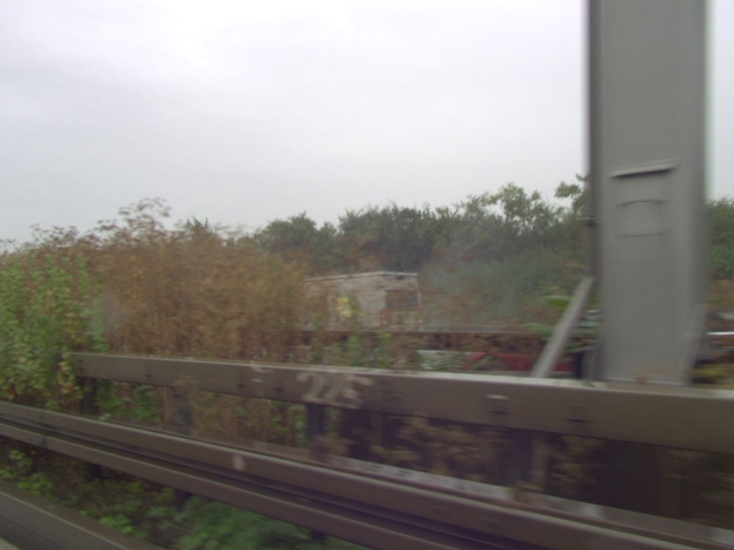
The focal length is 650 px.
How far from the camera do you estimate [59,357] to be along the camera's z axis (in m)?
5.17

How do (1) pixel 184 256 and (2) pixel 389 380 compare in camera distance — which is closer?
(2) pixel 389 380

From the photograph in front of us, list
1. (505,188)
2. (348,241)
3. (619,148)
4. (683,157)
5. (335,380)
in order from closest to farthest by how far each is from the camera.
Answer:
(683,157), (619,148), (335,380), (348,241), (505,188)

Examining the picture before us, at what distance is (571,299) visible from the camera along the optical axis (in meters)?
4.37

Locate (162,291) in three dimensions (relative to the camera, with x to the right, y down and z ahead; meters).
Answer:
(-1.77, 0.14, 5.62)

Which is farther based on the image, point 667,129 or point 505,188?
point 505,188

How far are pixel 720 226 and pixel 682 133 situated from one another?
87.6 ft

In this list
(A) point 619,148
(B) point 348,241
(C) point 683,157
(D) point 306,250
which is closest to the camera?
(C) point 683,157

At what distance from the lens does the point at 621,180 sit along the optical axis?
3.60 m

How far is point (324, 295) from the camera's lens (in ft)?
18.9

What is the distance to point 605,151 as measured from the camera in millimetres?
3667

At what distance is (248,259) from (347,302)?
0.96 m

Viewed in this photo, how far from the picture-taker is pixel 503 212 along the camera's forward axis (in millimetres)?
32650

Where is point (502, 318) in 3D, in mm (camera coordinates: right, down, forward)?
(1178, 369, 5670)

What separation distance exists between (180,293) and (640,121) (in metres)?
4.12

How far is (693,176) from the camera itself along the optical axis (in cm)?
327

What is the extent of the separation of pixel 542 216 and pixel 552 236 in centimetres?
275

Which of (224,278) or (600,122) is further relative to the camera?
(224,278)

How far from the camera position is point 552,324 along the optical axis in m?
4.95

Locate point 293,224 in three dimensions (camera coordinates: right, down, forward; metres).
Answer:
(-4.79, -3.13, 42.59)

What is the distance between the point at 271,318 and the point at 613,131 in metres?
3.15

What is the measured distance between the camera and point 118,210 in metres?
6.70

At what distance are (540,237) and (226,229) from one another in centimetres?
2818
